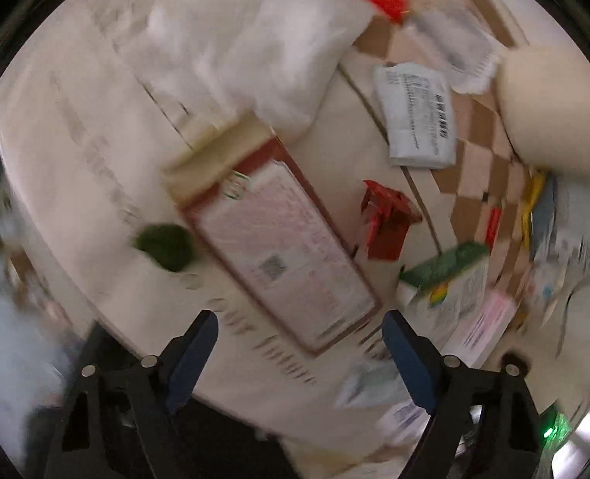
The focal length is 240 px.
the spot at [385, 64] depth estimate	5.3 in
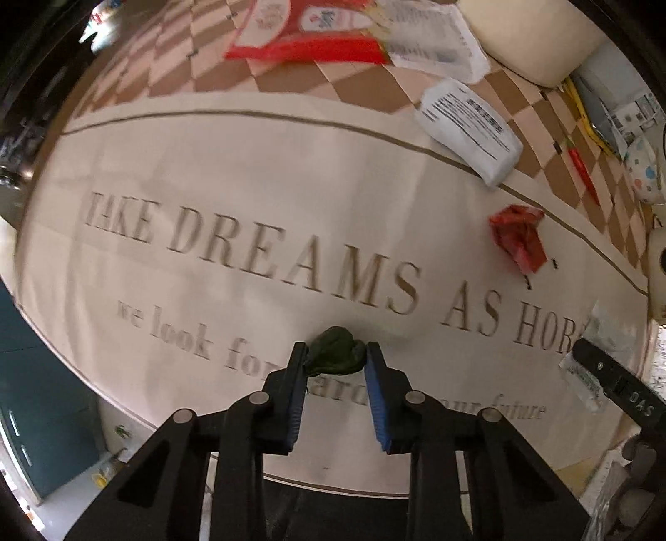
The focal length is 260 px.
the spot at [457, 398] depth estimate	5.4 in
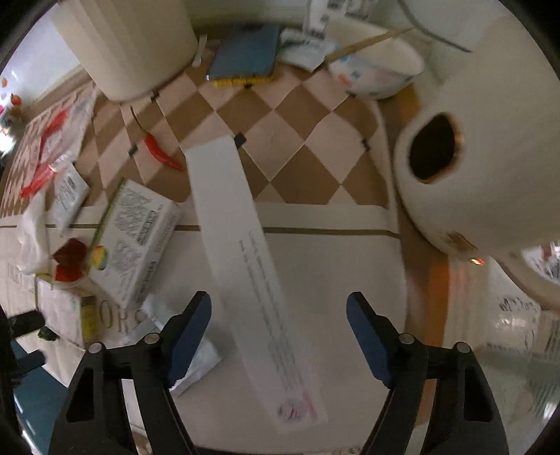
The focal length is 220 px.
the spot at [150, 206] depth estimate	5.7 in
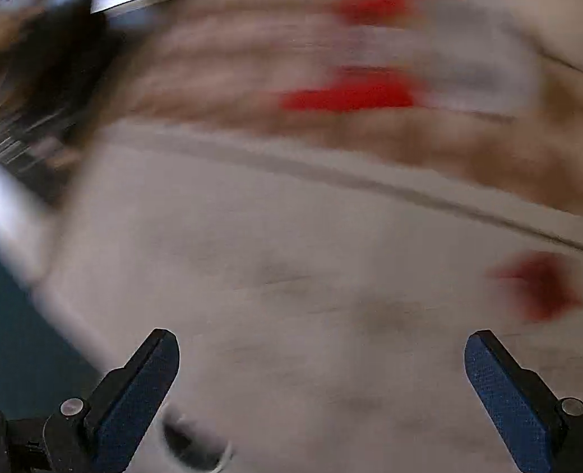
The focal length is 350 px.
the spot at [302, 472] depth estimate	8.7 in
